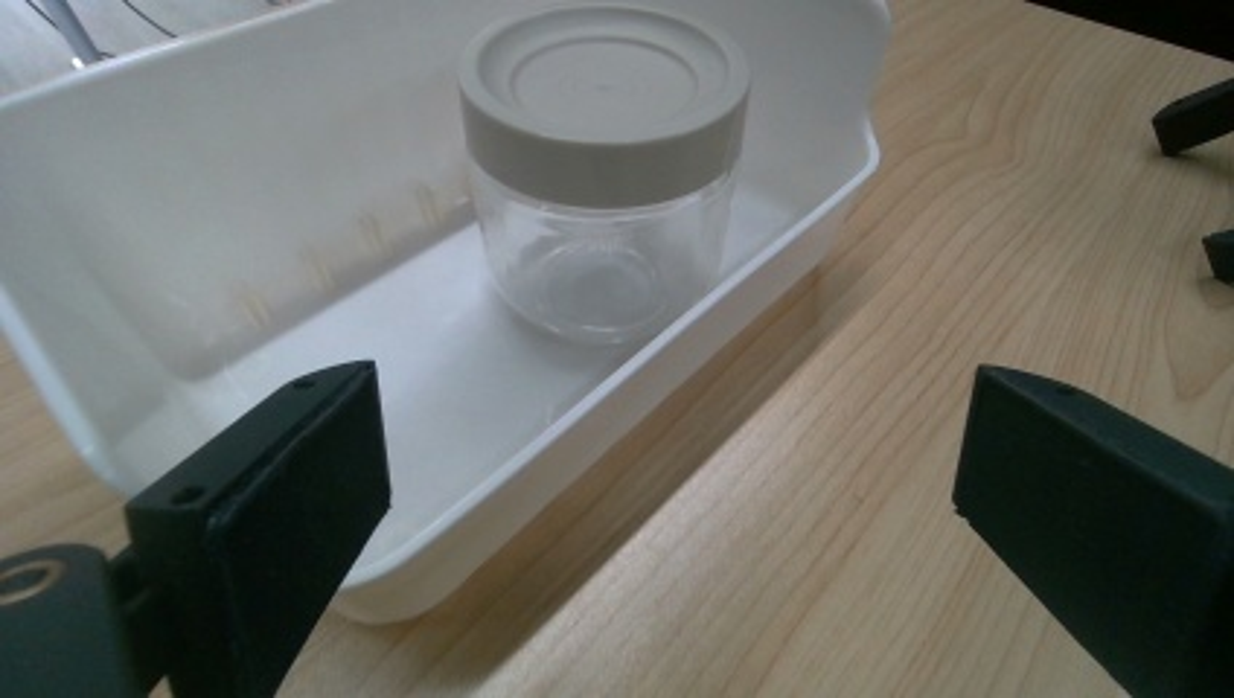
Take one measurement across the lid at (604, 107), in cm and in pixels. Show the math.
Physical span ≈ 7.0 cm
Endpoints: (464, 107), (743, 107)
Span in pixels = 743 − 464 = 279 px
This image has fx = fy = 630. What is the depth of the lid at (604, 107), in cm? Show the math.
Distance = focal length × physical span / span in pixels = 630 × 7.0 / 279 = 15.8 cm
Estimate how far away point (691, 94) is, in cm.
17.0
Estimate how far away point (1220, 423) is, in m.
0.209
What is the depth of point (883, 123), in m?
0.322
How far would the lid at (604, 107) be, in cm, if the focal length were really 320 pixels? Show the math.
Distance = focal length × physical span / span in pixels = 320 × 7.0 / 279 = 8.0 cm
